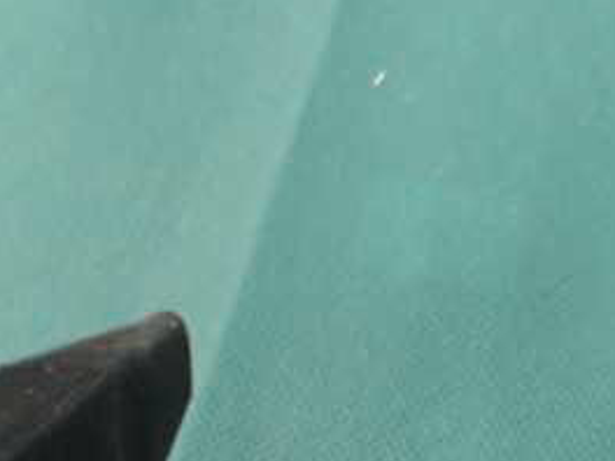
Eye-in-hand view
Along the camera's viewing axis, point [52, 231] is 26.3 centimetres out.
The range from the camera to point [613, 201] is 26.1 centimetres.
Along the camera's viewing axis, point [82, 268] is 26.0 centimetres out.
